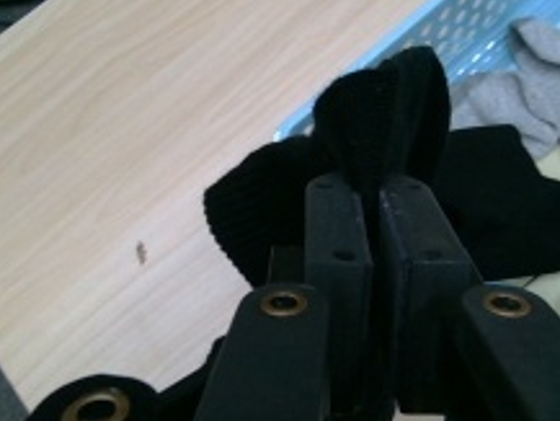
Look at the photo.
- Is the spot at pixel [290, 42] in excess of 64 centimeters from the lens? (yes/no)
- No
